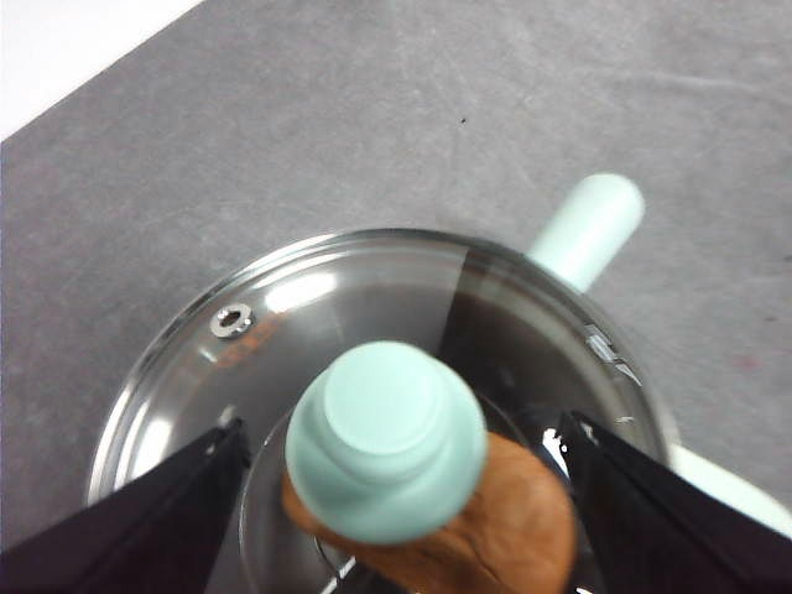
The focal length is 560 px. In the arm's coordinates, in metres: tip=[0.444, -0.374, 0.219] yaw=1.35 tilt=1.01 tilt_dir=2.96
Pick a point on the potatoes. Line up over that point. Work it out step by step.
Potatoes: pixel (495, 532)
Going straight down, the gripper lands at: (409, 432)
Offset right in the picture ≈ 0.020 m
Offset up in the picture ≈ -0.011 m
Picture right, in the arm's axes = (cos(yaw), sin(yaw)) = (cos(1.35), sin(1.35)) = (0.219, 0.976)
Picture up, in the arm's axes = (-sin(yaw), cos(yaw)) = (-0.976, 0.219)
Move = offset right × picture right + offset up × picture up = 0.020 × (0.219, 0.976) + (-0.011) × (-0.976, 0.219) = (0.015, 0.017) m
Target = tip + move = (0.444, -0.374) + (0.015, 0.017) = (0.459, -0.357) m
Length of the move = √(0.015² + 0.017²) = 0.023 m
Lined up before the move (within 0.02 m)? 0.023 ≥ 0.02, so no
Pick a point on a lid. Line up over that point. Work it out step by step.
Lid: pixel (311, 323)
Going straight down, the gripper lands at: (409, 432)
Offset right in the picture ≈ -0.035 m
Offset up in the picture ≈ 0.056 m
Picture right, in the arm's axes = (cos(yaw), sin(yaw)) = (cos(1.35), sin(1.35)) = (0.219, 0.976)
Picture up, in the arm's axes = (-sin(yaw), cos(yaw)) = (-0.976, 0.219)
Move = offset right × picture right + offset up × picture up = -0.035 × (0.219, 0.976) + 0.056 × (-0.976, 0.219) = (-0.062, -0.022) m
Target = tip + move = (0.444, -0.374) + (-0.062, -0.022) = (0.382, -0.396) m
Length of the move = √((-0.062)² + (-0.022)²) = 0.066 m
Lined up before the move (within 0.02 m)? 0.066 ≥ 0.02, so no
